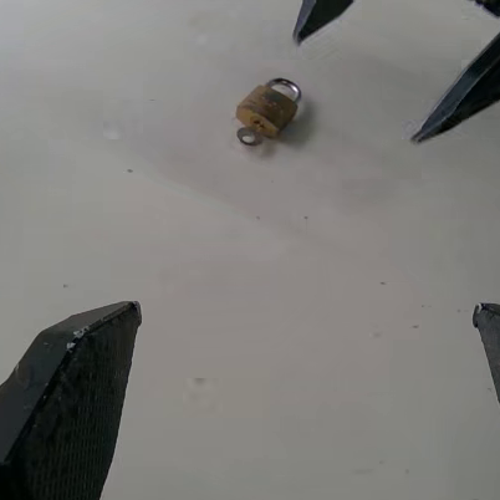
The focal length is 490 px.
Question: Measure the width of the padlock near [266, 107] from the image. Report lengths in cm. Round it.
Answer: 2 centimetres

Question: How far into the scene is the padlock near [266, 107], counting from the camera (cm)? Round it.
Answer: 23 centimetres

